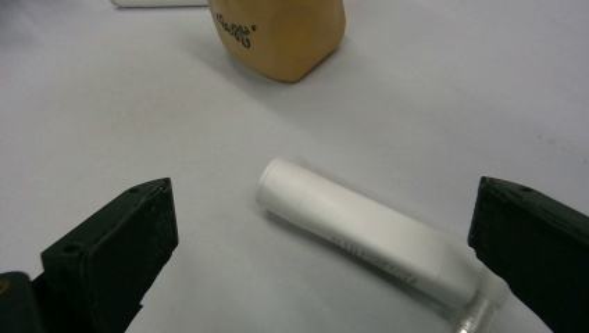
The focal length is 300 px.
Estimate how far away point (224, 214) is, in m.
0.146
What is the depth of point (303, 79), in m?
0.187
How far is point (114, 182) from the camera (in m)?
0.165
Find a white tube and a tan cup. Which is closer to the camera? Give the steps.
White tube: at (414, 251), depth ≈ 10.6 cm
Tan cup: at (281, 35), depth ≈ 15.6 cm
Depths: 10.6 < 15.6
Closer: white tube
